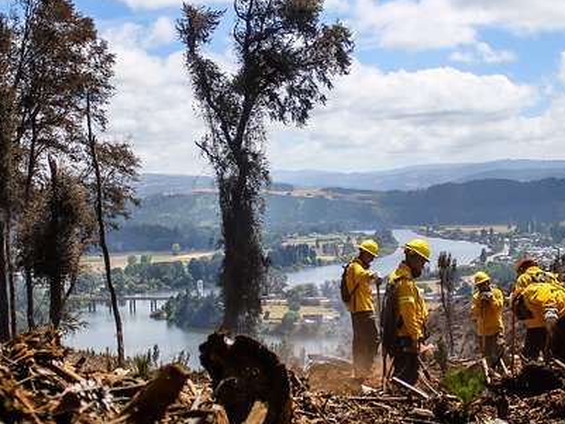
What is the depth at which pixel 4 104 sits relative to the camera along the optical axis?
78.4 feet

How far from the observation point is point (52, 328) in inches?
208

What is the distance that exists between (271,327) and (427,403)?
49.8m

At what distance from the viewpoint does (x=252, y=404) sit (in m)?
5.29

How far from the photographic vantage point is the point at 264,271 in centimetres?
2458

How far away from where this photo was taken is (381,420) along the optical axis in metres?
6.47

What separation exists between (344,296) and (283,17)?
48.3ft

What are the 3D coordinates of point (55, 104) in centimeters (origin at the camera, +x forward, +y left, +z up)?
(2542, 784, 370)

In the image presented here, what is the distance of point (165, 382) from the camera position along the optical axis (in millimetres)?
4280

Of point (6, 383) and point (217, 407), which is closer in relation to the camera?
point (6, 383)

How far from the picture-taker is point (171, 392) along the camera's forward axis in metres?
4.29

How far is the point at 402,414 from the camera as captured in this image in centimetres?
663

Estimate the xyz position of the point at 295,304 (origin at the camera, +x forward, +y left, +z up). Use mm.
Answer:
(76020, -1280, -9522)

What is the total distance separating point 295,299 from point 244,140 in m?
54.8

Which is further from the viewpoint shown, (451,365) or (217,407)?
(451,365)

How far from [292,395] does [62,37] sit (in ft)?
72.4

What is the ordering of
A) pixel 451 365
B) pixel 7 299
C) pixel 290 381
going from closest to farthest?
1. pixel 290 381
2. pixel 451 365
3. pixel 7 299

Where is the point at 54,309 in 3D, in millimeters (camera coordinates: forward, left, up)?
(26378, 8135, -3451)

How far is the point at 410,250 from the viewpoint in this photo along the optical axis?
8.87m

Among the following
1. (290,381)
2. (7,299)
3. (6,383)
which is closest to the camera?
(6,383)

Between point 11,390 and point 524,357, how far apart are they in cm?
819

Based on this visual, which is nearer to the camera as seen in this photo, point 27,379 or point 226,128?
point 27,379

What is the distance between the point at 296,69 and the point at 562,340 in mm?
15526
